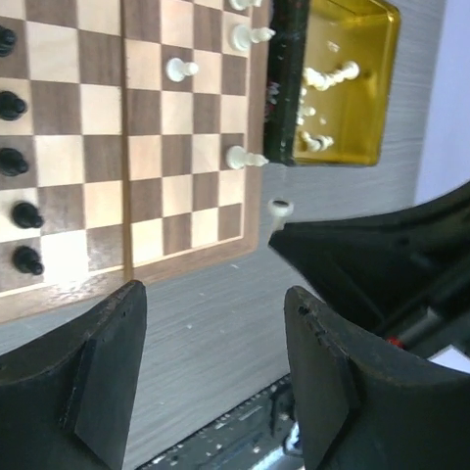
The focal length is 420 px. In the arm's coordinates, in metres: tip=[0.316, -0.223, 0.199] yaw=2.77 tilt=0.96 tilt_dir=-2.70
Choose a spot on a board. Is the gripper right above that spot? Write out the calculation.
Board: pixel (135, 193)
Where the gripper would land: (36, 223)
Gap right in the picture: about 0.069 m
Gap up in the picture: about 0.012 m
Picture right, in the arm's axes = (cos(yaw), sin(yaw)) = (cos(2.77), sin(2.77)) = (-0.932, 0.363)
Picture up, in the arm's axes = (-sin(yaw), cos(yaw)) = (-0.363, -0.932)
Move = gap right * picture right + gap up * picture up = 0.069 * (-0.932, 0.363) + 0.012 * (-0.363, -0.932) = (-0.069, 0.014) m
Target = tip + move = (0.316, -0.223) + (-0.069, 0.014) = (0.247, -0.209) m
Distance to move = sqrt((-0.069)^2 + 0.014^2) = 0.070 m
Lined up (within 0.02 m)? 0.070 >= 0.02, so no
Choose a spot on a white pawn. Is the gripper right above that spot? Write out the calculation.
White pawn: pixel (181, 69)
Where the gripper would land: (36, 223)
Gap right in the picture: about 0.107 m
Gap up in the picture: about 0.098 m
Picture right, in the arm's axes = (cos(yaw), sin(yaw)) = (cos(2.77), sin(2.77)) = (-0.932, 0.363)
Picture up, in the arm's axes = (-sin(yaw), cos(yaw)) = (-0.363, -0.932)
Move = gap right * picture right + gap up * picture up = 0.107 * (-0.932, 0.363) + 0.098 * (-0.363, -0.932) = (-0.135, -0.052) m
Target = tip + move = (0.316, -0.223) + (-0.135, -0.052) = (0.181, -0.275) m
Distance to move = sqrt((-0.135)^2 + (-0.052)^2) = 0.145 m
Lined up (within 0.02 m)? 0.145 >= 0.02, so no
